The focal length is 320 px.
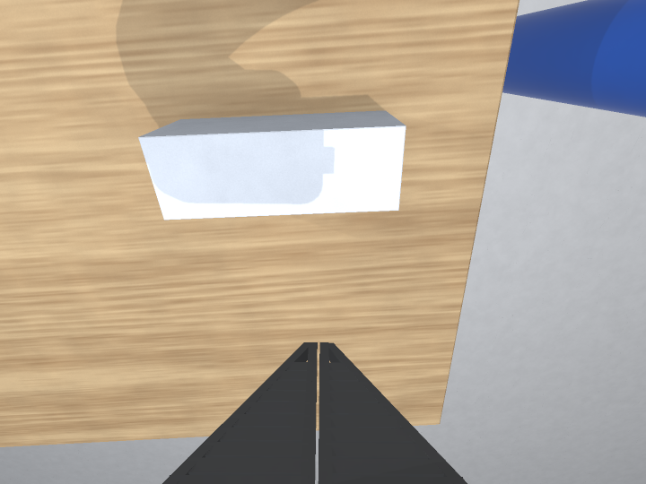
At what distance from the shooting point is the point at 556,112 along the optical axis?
1032 mm

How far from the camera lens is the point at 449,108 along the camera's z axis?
0.23m

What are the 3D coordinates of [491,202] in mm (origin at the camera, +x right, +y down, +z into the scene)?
(620, -147, 1182)

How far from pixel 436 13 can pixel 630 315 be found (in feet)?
6.22

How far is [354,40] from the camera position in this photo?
0.21m

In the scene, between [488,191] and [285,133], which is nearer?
[285,133]

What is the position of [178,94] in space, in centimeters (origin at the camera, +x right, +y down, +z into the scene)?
(-10.1, -10.4, 22.6)

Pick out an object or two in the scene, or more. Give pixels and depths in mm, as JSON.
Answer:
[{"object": "block", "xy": [276, 165], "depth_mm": 187}]

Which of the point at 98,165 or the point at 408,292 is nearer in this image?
the point at 98,165

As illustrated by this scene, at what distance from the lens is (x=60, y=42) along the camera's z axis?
8.26 inches

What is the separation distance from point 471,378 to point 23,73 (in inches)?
76.21

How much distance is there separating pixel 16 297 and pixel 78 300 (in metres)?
0.06

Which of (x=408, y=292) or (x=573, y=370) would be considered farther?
(x=573, y=370)

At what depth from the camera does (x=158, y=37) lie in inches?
8.22

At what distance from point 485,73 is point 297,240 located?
0.620ft

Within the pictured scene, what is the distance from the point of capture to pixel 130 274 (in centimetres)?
30.1

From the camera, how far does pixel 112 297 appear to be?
1.028 ft

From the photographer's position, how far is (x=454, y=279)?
1.010ft
